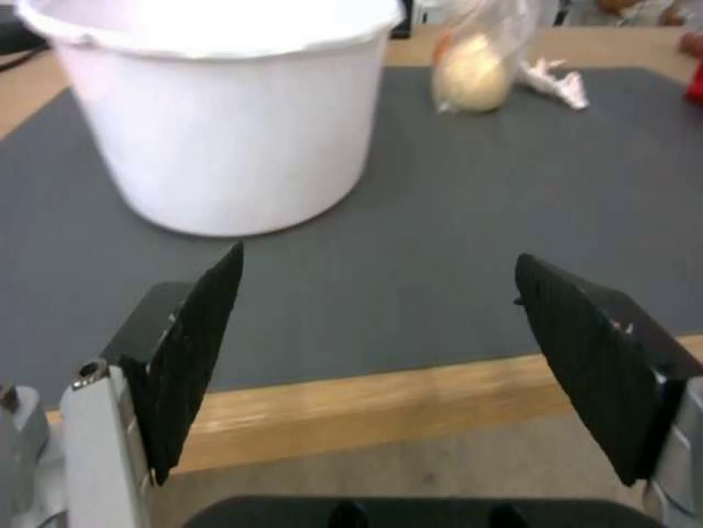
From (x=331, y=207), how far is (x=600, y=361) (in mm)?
186

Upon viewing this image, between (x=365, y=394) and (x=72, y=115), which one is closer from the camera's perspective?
(x=365, y=394)

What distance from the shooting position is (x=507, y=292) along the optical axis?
0.667 ft

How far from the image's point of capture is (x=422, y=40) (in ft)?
2.034

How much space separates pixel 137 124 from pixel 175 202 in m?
0.037

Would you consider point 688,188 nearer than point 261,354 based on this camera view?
No

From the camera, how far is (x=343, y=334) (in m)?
0.179

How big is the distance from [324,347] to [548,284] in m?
0.102

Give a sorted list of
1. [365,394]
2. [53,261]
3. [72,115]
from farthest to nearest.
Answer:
[72,115]
[53,261]
[365,394]

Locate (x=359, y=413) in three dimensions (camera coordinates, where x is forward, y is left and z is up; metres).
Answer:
(0.157, -0.004, -0.048)

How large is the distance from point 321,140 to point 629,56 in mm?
676

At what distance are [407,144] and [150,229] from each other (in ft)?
0.701

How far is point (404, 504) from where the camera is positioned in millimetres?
50

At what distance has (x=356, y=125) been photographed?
0.749 feet

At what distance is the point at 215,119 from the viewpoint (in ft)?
0.574

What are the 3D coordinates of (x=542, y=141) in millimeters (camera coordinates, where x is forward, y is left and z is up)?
(341, -185, 90)

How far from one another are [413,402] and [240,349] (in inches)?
3.26

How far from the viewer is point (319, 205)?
0.768ft

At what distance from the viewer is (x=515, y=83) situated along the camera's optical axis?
45.7 centimetres

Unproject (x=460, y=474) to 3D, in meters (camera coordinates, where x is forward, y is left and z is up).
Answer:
(0.920, -0.286, -0.404)

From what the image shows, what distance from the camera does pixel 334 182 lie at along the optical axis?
0.233 m

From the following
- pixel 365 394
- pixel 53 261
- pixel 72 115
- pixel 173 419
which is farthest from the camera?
pixel 72 115
